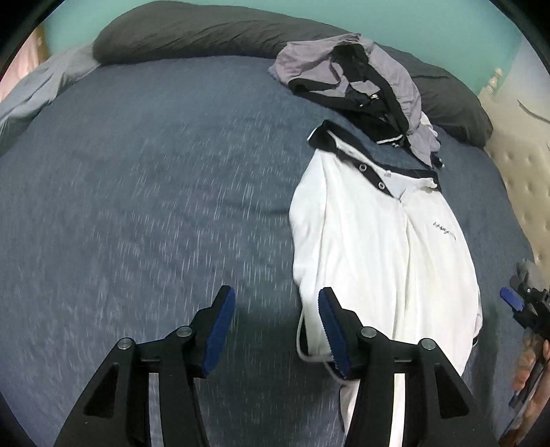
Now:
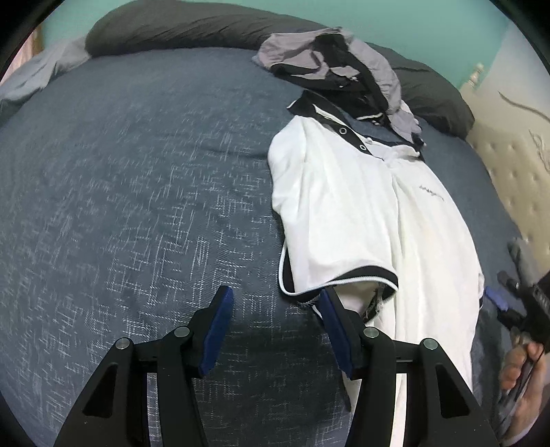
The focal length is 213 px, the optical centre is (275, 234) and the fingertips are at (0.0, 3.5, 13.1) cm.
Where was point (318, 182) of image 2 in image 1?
[335, 247]
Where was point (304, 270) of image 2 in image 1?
[317, 338]
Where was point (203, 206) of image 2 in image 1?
[231, 274]
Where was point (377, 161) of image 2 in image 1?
[394, 203]
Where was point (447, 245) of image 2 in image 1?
[450, 288]
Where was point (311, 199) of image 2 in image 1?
[328, 269]
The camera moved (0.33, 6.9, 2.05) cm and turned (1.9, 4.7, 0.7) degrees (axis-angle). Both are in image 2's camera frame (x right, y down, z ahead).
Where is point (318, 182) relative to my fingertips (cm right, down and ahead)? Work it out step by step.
Match in image 1: (335, 247)
Lens distortion: small
Corrected for the turn = (335, 247) rotated by (-1.9, -4.7, -0.7) degrees = (317, 253)
Shift in y = 253 - 182 = 71 px
Pixels from centre = 253 - 234 = 19 px
Depth = (focal length * move down - pixels from centre * move ahead) / shift = (213 * 6.9 - 19 * 2.05) / 71 = (1469.7 - 38.95) / 71 = 1430.75 / 71 = 20.2 cm
Right of the camera ≈ 4.2 cm
Down from the camera ≈ -5.1 cm
From the fingertips = (right, down, depth) - fingertips = (4.2, -5.1, 20.2) - (0.0, 3.5, 13.1) = (4.2, -8.6, 7.1) cm
Between the fingers? no
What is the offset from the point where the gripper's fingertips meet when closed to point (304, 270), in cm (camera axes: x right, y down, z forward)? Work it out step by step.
Match in image 1: (317, 338)
Lens distortion: too large to triangulate
Estimated depth ≈ 14.2 cm
Right of the camera = (x - centre x) * depth / focal length = (304 - 275) * 14.2 / 213 = 1.9 cm
Down from the camera = (y - centre y) * depth / focal length = (270 - 234) * 14.2 / 213 = 2.4 cm
From the fingertips = (right, down, depth) - fingertips = (1.9, 2.4, 14.2) - (0.0, 3.5, 13.1) = (1.9, -1.1, 1.1) cm
Between the fingers? maybe
